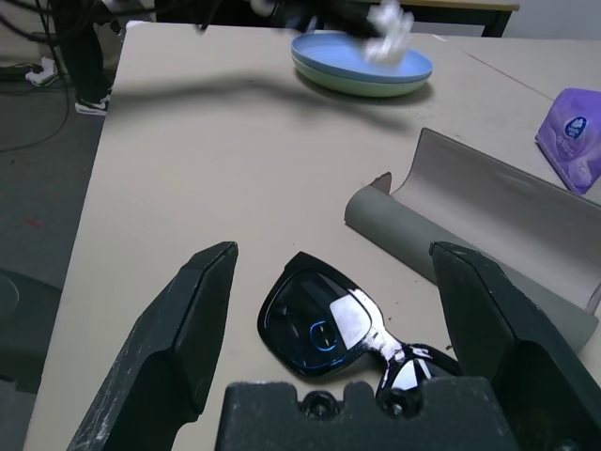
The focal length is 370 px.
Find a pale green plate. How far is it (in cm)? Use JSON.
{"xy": [362, 85], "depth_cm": 43.2}
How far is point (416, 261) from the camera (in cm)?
22.8
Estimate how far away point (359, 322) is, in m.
0.185
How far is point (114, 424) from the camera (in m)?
0.061
